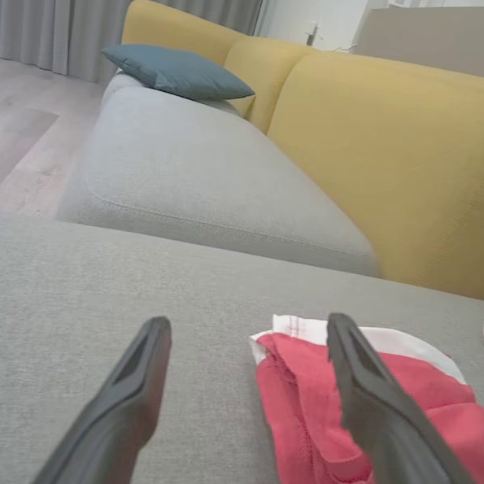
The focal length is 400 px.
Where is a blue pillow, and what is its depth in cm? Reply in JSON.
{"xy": [175, 71], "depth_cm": 150.9}
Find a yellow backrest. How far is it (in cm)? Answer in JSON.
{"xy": [464, 164], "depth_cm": 65.3}
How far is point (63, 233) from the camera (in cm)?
38.1
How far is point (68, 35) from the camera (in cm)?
305.6
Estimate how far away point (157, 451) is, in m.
0.208
